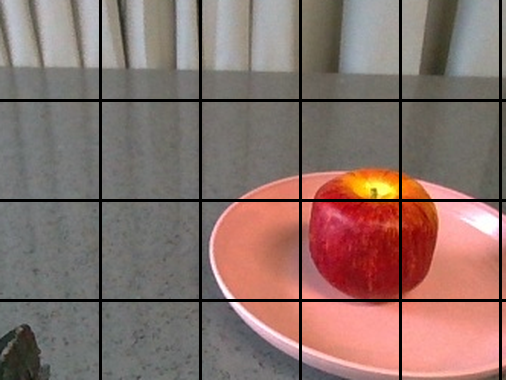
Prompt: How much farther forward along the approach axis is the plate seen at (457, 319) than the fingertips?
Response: 17.5 centimeters

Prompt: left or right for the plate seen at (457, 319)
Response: right

